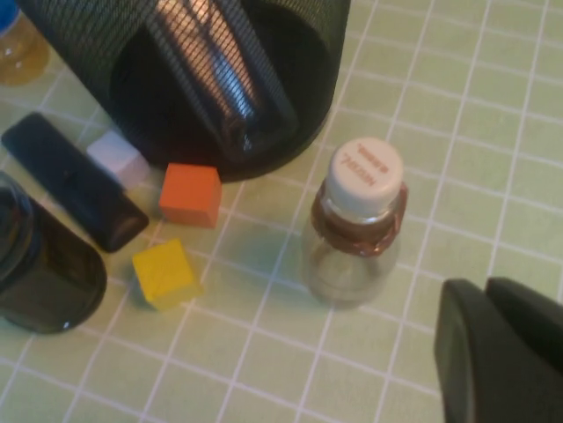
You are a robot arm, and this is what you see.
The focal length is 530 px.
Out of pixel (171, 320) and pixel (47, 270), which is closer in? Answer: Pixel (47, 270).
Could you tell me how far apart pixel (496, 196) and pixel (534, 247) really are? Roughly is fine. Answer: 47mm.
Checking: how far is pixel (519, 387) from my camera right now? Roughly is fine. Answer: 74mm.
What is the true 3D distance from pixel (266, 398) to pixel (39, 53)? Roughly is fine. Answer: 355mm.
pixel (39, 53) further from lens than pixel (534, 247)
Write 1 for yes and 0 for no. Answer: 1
Say the depth of pixel (266, 398). Roughly is fine. Answer: 360mm.
What's the distance from my viewpoint to pixel (496, 196)? Roughly is fine. Answer: 412mm.
